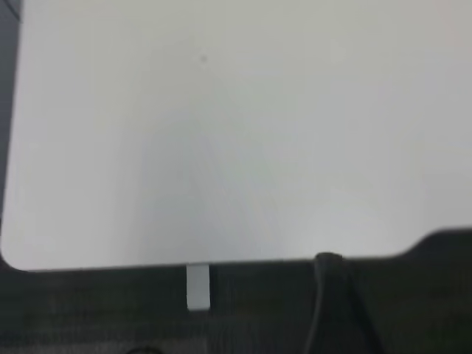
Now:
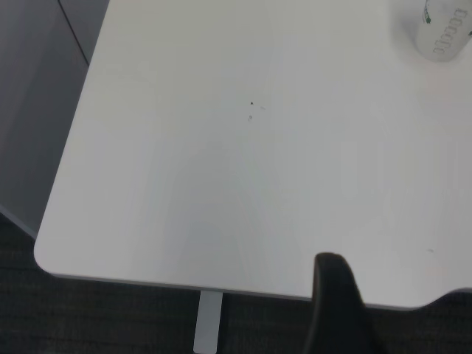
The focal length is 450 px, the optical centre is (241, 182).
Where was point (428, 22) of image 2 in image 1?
out of view
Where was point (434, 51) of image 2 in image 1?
out of view
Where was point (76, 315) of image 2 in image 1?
[65, 290]
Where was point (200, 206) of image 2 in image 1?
[168, 186]
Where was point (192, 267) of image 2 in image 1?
[169, 249]
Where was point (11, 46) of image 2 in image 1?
out of view
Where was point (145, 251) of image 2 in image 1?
[118, 240]
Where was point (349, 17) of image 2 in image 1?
out of view
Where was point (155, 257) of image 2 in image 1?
[129, 244]
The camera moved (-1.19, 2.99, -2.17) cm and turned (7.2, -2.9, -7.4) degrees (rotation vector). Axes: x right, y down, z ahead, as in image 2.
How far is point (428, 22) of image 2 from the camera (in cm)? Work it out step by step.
Same point in image 1: out of view, so can't triangulate
Depth: about 56.4 cm
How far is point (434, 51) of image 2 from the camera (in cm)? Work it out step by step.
Same point in image 1: out of view, so can't triangulate
Depth: about 58.8 cm
